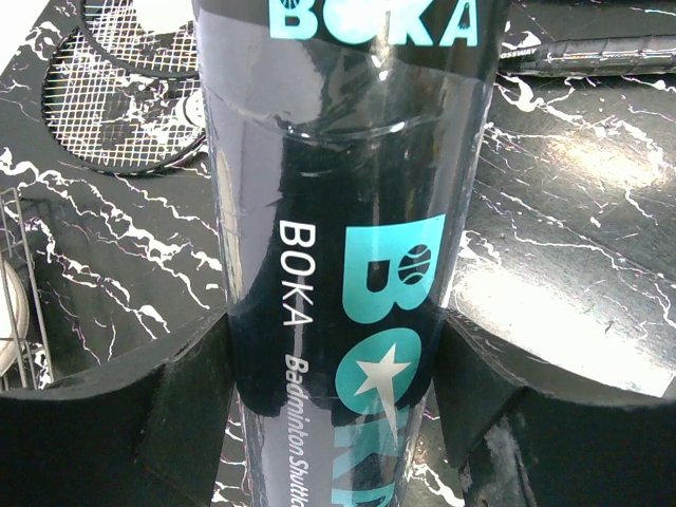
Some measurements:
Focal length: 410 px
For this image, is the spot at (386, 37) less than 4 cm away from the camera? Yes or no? no
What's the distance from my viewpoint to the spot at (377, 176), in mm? Around 79 mm.
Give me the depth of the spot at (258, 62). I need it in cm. Approximately 7.4 cm.
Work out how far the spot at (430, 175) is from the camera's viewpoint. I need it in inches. Estimated at 3.3 in.
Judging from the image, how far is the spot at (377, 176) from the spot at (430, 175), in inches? Roughly 0.5 in in a straight line.
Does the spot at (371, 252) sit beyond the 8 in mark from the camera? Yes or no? no
